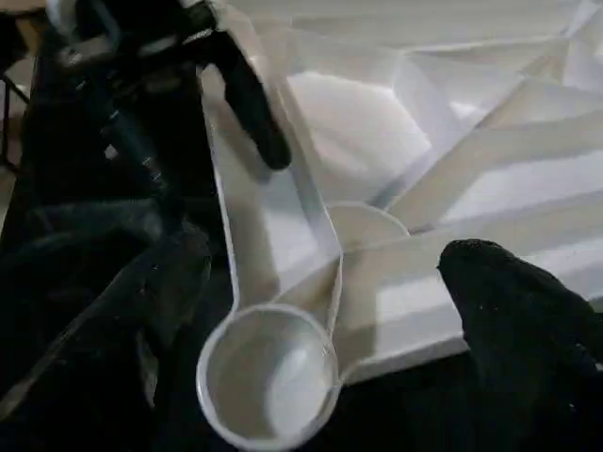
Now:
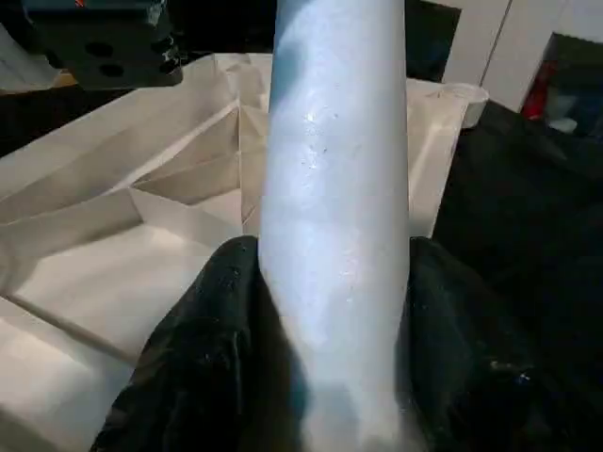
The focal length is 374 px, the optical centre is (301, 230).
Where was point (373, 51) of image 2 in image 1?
out of view
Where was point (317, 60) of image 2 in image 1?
out of view
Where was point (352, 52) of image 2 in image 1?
out of view
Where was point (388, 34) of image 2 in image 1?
out of view
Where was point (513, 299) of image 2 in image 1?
out of view
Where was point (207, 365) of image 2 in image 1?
on the gripper
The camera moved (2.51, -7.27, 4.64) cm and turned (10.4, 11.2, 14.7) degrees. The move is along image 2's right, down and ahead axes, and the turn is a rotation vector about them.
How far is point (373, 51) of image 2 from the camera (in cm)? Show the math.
In image 1: out of view, so can't triangulate
Depth by eye ≈ 9.7 cm
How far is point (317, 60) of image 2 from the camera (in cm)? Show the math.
In image 1: out of view, so can't triangulate
Depth by eye ≈ 9.6 cm
